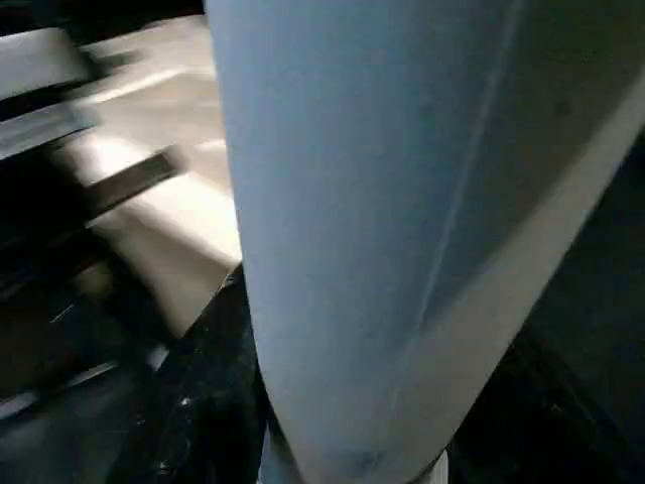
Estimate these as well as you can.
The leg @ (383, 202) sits 4.5 centimeters from the camera.
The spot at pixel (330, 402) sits 6.9 centimeters from the camera.
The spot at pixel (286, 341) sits 6.5 centimeters from the camera.
